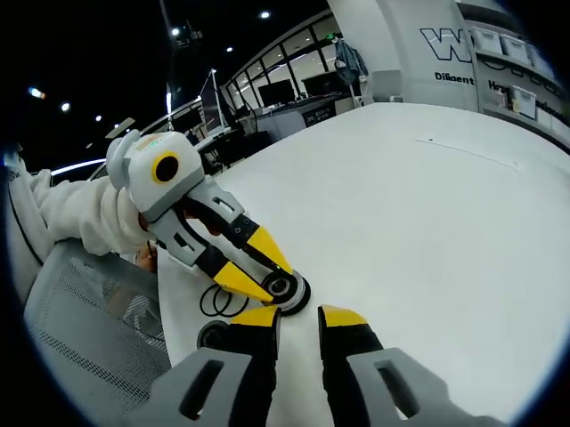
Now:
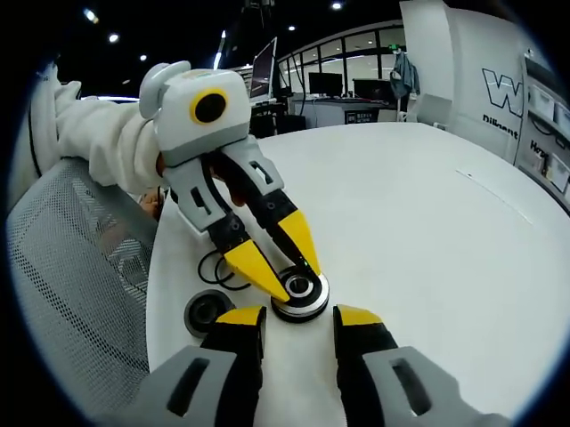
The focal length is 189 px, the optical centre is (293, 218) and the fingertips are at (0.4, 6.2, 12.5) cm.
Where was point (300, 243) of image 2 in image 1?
[269, 253]
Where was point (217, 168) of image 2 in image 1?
[189, 210]
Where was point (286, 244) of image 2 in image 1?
[259, 256]
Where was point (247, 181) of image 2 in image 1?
[214, 215]
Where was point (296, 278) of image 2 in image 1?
[275, 281]
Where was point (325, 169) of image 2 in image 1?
[289, 183]
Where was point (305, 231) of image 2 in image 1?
[270, 242]
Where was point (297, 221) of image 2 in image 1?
[261, 236]
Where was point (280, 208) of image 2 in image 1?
[246, 229]
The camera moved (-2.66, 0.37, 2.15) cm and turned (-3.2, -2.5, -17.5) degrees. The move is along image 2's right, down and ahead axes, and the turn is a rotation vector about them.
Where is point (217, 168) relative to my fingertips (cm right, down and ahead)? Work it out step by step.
Same point in image 1: (189, 210)
Lens distortion: too large to triangulate
Estimated depth ≈ 15.0 cm
Right of the camera ≈ -6.5 cm
Down from the camera ≈ -4.3 cm
Offset = (right, down, depth) - fingertips = (-6.5, -4.3, 15.0) - (0.4, 6.2, 12.5) = (-6.9, -10.5, 2.5) cm
If I closed now, would that point be between the fingertips? no
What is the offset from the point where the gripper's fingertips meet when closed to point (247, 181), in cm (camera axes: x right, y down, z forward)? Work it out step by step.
Same point in image 1: (214, 215)
Lens distortion: too large to triangulate
Estimated depth ≈ 14.0 cm
Right of the camera ≈ -3.6 cm
Down from the camera ≈ -2.8 cm
Offset = (right, down, depth) - fingertips = (-3.6, -2.8, 14.0) - (0.4, 6.2, 12.5) = (-4.0, -9.0, 1.5) cm
If I closed now, would that point be between the fingertips? no
